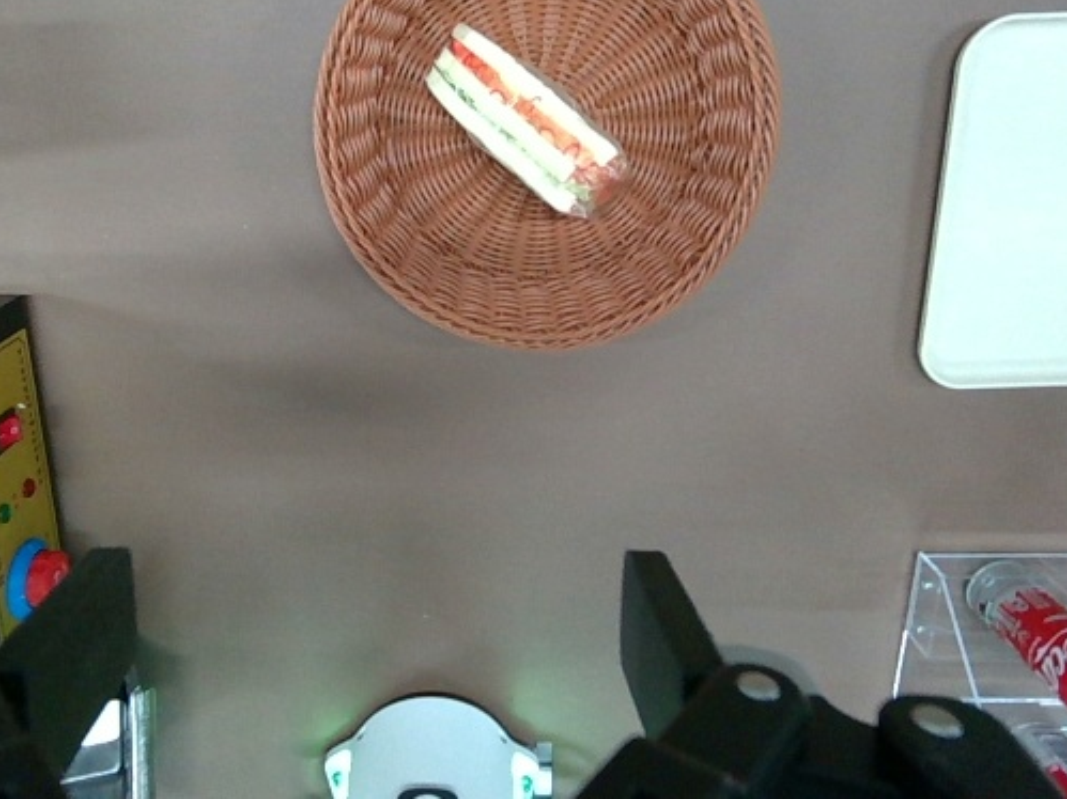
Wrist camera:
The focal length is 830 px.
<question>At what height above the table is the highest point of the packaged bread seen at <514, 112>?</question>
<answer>128 millimeters.</answer>
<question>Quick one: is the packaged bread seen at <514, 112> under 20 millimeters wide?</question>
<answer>Nope.</answer>
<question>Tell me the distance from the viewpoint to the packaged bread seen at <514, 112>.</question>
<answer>493 millimeters.</answer>
